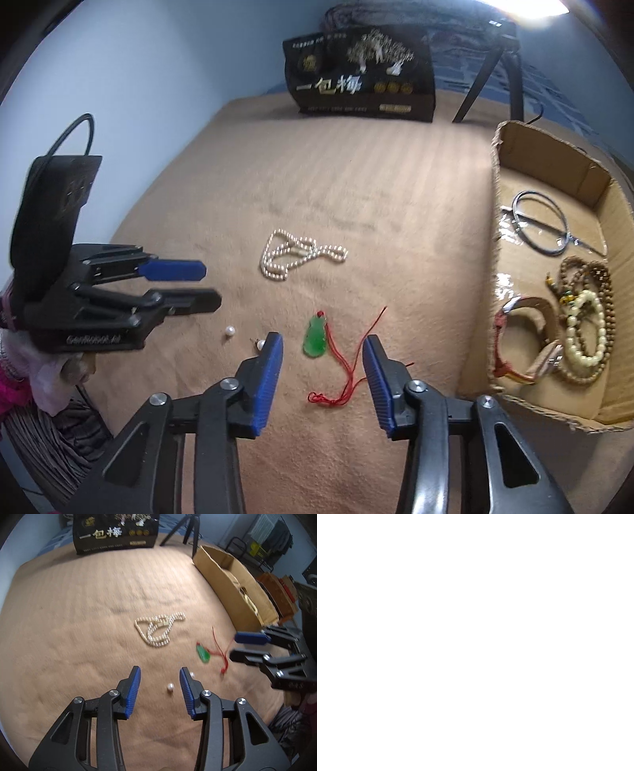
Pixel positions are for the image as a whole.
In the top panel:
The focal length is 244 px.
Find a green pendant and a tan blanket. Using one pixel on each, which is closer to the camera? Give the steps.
Green pendant: pixel (314, 337), depth ≈ 17.7 cm
Tan blanket: pixel (357, 177), depth ≈ 25.0 cm
Comparison: 17.7 < 25.0
Answer: green pendant
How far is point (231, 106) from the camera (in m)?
0.51
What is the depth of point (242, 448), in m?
0.15
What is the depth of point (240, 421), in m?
0.06
